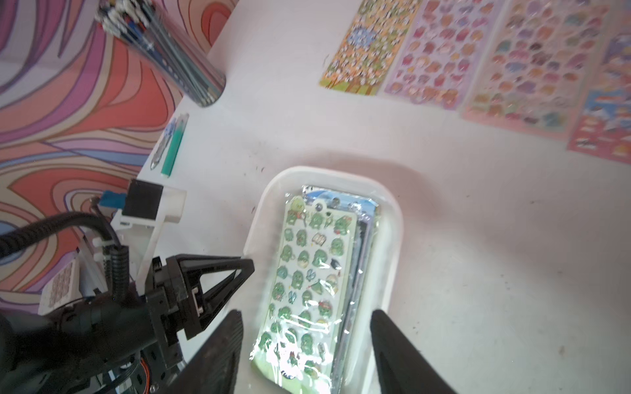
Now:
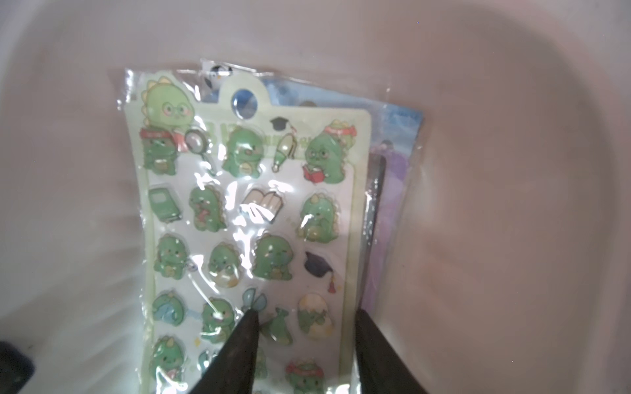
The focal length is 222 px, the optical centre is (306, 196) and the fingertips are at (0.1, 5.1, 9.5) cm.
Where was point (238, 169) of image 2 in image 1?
[313, 226]
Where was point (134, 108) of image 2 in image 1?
[288, 204]
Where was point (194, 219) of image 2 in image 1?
[297, 241]
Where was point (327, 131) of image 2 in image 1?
[342, 218]
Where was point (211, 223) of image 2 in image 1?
[302, 243]
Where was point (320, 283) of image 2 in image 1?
[335, 270]
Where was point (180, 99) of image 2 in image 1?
[301, 203]
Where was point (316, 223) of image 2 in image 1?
[336, 248]
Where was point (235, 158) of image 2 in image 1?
[313, 222]
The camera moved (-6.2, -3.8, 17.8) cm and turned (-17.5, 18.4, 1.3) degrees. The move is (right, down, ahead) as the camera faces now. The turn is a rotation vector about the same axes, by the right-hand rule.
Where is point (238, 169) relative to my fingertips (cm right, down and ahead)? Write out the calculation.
In image 1: (313, 226)
Lens distortion: small, but non-square pixels can throw off triangulation
Estimated depth ≈ 9.4 cm
Right of the camera = (x - centre x) · depth / focal length = (238 - 306) · 9.4 / 222 = -2.9 cm
Down from the camera = (y - centre y) · depth / focal length = (169 - 196) · 9.4 / 222 = -1.1 cm
From the fingertips = (right, down, depth) - fingertips = (-2.9, -1.1, 9.4) - (0.1, 5.1, 9.5) = (-3.0, -6.2, -0.1) cm
If I closed now, would that point be between the fingertips? no
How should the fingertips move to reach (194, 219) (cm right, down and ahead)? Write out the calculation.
In image 1: (297, 241)
Lens distortion: small, but non-square pixels can throw off triangulation
Estimated depth ≈ 9.9 cm
Right of the camera = (x - centre x) · depth / focal length = (194 - 306) · 9.9 / 222 = -5.0 cm
Down from the camera = (y - centre y) · depth / focal length = (219 - 196) · 9.9 / 222 = 1.0 cm
From the fingertips = (right, down, depth) - fingertips = (-5.0, 1.0, 9.9) - (0.1, 5.1, 9.5) = (-5.1, -4.1, 0.4) cm
If I closed now, would that point be between the fingertips? no
